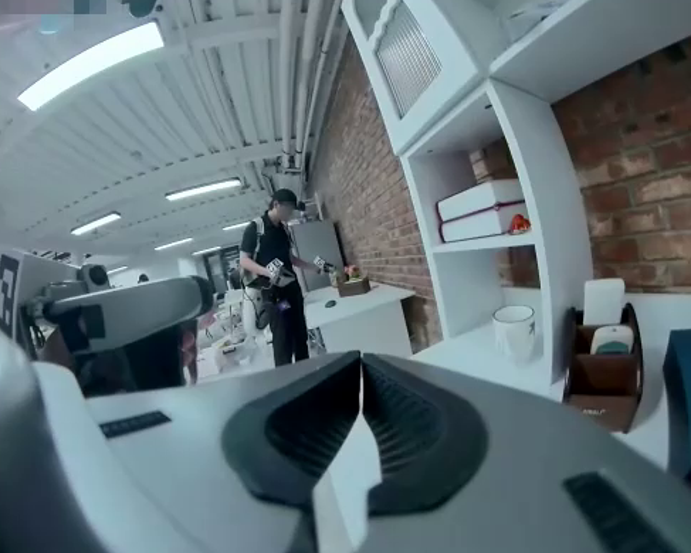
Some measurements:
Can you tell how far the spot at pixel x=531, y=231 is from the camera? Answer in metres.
It's roughly 0.248 metres from the lens.
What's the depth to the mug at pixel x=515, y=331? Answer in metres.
The mug at pixel x=515, y=331 sits about 0.308 metres away.
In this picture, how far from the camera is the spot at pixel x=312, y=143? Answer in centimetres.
Close to 266.3 centimetres.
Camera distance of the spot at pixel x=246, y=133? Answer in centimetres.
234.8 centimetres.
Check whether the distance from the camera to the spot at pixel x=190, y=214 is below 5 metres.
Yes.
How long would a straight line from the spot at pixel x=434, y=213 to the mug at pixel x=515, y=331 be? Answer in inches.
Roughly 12.4 inches in a straight line.
